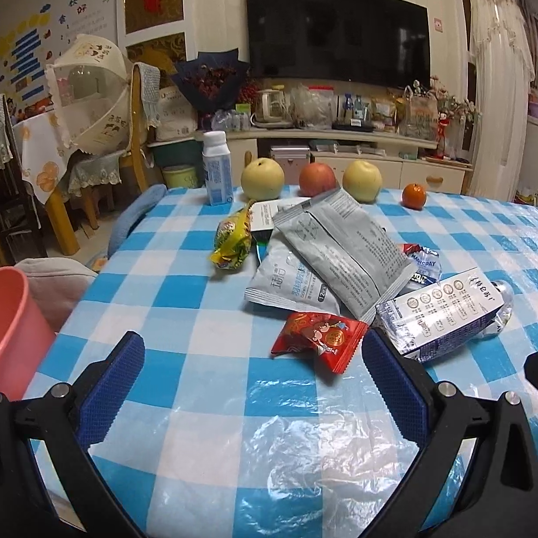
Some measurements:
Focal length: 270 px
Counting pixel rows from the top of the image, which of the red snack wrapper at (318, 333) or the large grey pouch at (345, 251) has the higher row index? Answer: The red snack wrapper.
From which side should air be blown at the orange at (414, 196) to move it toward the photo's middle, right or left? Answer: Right.
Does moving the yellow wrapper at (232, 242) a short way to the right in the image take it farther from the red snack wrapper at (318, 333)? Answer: No.
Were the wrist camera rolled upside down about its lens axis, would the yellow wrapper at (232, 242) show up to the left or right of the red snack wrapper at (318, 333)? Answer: Right.
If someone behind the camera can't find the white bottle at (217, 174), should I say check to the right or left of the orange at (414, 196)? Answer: Left.
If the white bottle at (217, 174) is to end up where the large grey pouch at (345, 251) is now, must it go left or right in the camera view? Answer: Right.
